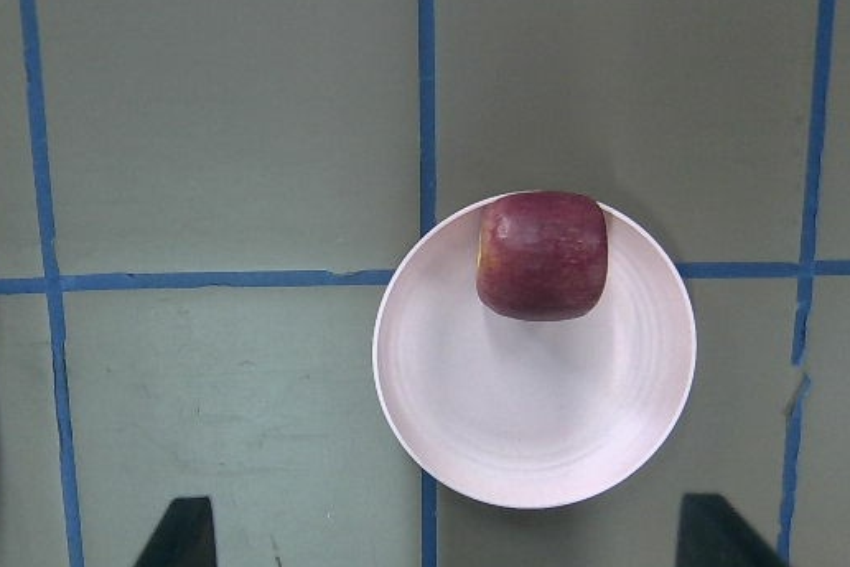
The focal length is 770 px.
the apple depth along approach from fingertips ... 26.3 centimetres.
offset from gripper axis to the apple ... 6.3 centimetres to the right, then 2.5 centimetres up.
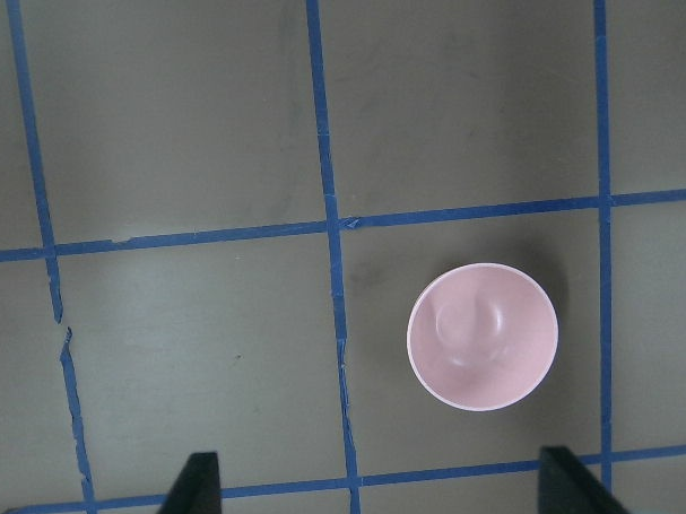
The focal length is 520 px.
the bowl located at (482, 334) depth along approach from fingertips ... 30.7 centimetres.
